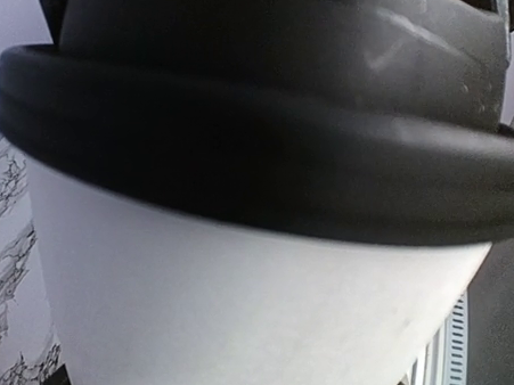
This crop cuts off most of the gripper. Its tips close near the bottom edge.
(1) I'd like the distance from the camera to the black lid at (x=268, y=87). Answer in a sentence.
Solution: The black lid at (x=268, y=87) is at a depth of 35 millimetres.
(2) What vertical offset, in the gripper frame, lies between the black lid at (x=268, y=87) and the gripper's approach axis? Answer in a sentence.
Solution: The TCP, moving up or down in the tool frame to center on the black lid at (x=268, y=87), needs to go 80 millimetres up.
